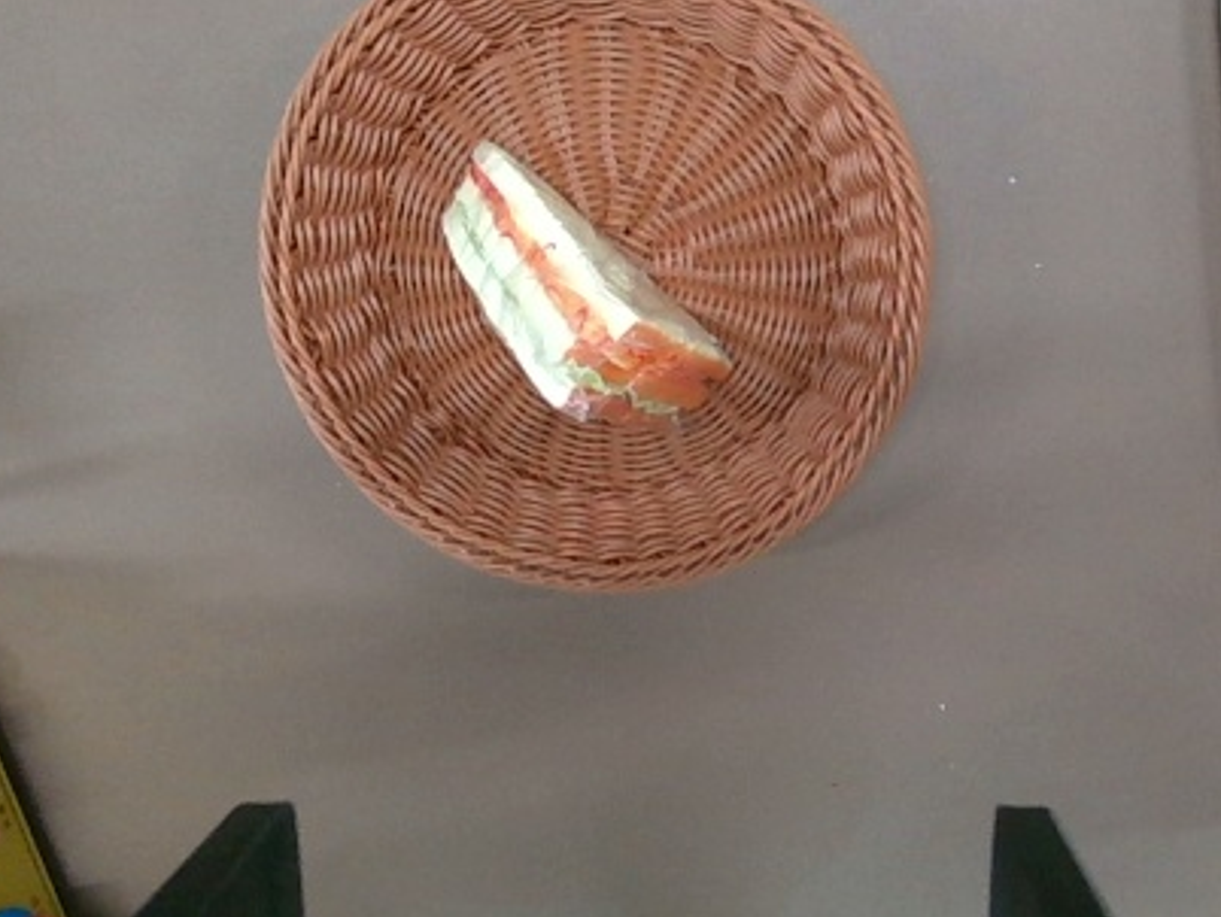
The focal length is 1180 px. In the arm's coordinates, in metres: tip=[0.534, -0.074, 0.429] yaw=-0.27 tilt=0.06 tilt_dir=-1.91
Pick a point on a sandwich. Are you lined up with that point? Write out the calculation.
Sandwich: at (602, 341)
Going straight down, the gripper lands at: (714, 374)
Error right in the image ≈ -0.040 m
Error up in the image ≈ 0.026 m
Image right, in the arm's axes = (cos(yaw), sin(yaw)) = (cos(-0.27), sin(-0.27)) = (0.964, -0.267)
Image up, in the arm's axes = (-sin(yaw), cos(yaw)) = (0.267, 0.964)
Move = error right × image right + error up × image up = -0.040 × (0.964, -0.267) + 0.026 × (0.267, 0.964) = (-0.032, 0.036) m
Target = tip + move = (0.534, -0.074) + (-0.032, 0.036) = (0.502, -0.038) m
Length of the move = √((-0.032)² + 0.036²) = 0.048 m
Lined up (within 0.02 m)? 0.048 ≥ 0.02, so no
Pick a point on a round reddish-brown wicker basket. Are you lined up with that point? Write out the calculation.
Round reddish-brown wicker basket: at (645, 65)
Going straight down, the gripper lands at: (714, 374)
Error right in the image ≈ -0.030 m
Error up in the image ≈ 0.137 m
Image right, in the arm's axes = (cos(yaw), sin(yaw)) = (cos(-0.27), sin(-0.27)) = (0.964, -0.267)
Image up, in the arm's axes = (-sin(yaw), cos(yaw)) = (0.267, 0.964)
Move = error right × image right + error up × image up = -0.030 × (0.964, -0.267) + 0.137 × (0.267, 0.964) = (0.008, 0.140) m
Target = tip + move = (0.534, -0.074) + (0.008, 0.140) = (0.542, 0.066) m
Length of the move = √(0.008² + 0.140²) = 0.140 m
Lined up (within 0.02 m)? 0.140 ≥ 0.02, so no
